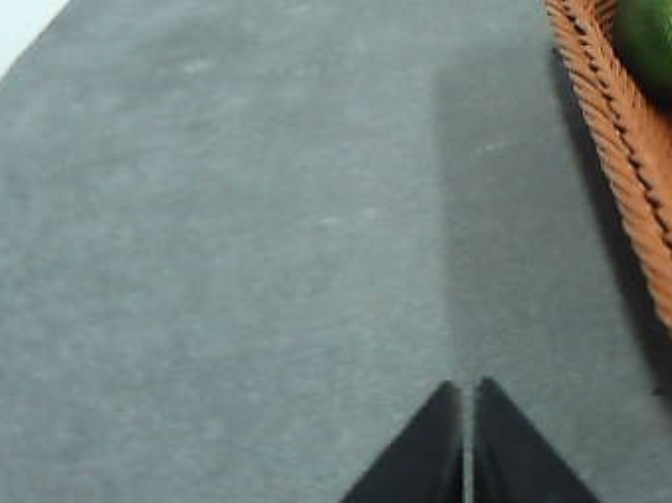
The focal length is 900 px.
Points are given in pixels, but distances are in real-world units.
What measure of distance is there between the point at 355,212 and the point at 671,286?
18.4cm

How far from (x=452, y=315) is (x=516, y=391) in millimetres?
43

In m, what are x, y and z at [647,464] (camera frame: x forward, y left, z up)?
(0.244, -0.086, -0.059)

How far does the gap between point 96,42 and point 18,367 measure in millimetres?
331

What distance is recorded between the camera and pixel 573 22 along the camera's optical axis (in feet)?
1.135

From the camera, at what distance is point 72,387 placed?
1.091ft

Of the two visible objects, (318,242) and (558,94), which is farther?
(558,94)

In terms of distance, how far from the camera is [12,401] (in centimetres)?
33.4

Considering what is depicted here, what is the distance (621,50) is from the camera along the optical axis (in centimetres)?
36.0

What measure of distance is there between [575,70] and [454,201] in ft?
0.266

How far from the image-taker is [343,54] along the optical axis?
0.515 m

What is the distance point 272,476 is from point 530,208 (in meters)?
0.147

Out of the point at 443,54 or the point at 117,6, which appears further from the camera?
the point at 117,6

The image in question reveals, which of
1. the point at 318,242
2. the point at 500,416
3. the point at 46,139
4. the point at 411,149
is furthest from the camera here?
the point at 46,139

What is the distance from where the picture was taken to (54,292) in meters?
0.383

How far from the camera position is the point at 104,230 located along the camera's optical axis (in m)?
0.414

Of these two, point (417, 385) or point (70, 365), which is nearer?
point (417, 385)

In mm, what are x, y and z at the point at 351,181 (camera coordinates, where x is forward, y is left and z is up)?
(400, -7, 31)

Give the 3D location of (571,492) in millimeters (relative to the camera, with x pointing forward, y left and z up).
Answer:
(90, -24, -24)

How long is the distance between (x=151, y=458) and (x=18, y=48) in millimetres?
561

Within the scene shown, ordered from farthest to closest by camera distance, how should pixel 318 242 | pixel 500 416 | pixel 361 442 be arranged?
pixel 318 242, pixel 361 442, pixel 500 416

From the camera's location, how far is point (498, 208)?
35.8 cm

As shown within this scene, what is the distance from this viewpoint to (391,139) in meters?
0.422
